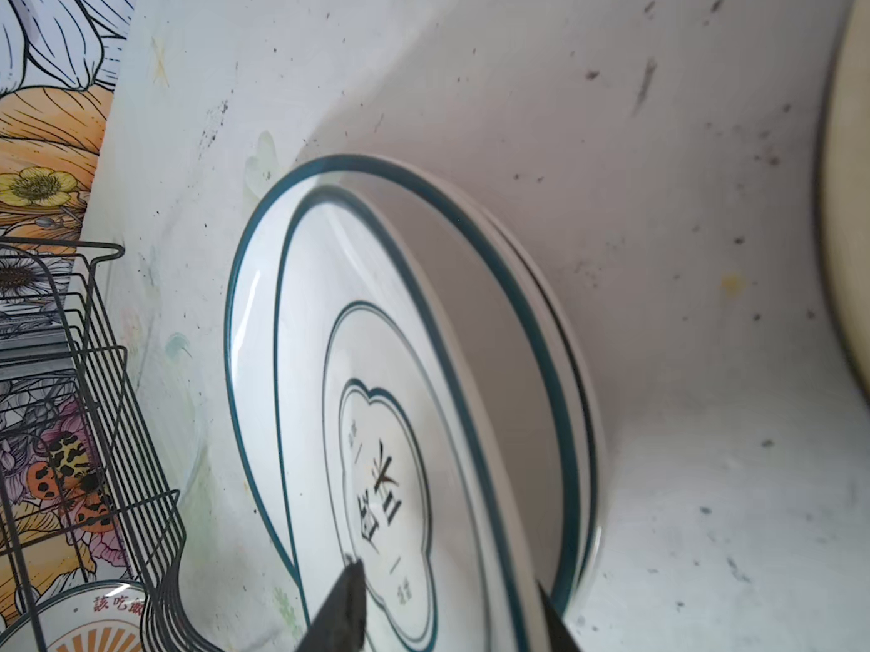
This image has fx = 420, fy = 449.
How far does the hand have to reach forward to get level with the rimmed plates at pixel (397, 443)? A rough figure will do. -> ~3 cm
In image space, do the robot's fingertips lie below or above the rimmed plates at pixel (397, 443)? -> below
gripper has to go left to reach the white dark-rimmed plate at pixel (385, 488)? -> yep
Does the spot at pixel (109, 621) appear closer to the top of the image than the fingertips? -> nope
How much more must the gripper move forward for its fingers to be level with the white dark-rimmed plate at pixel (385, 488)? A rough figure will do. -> ~3 cm
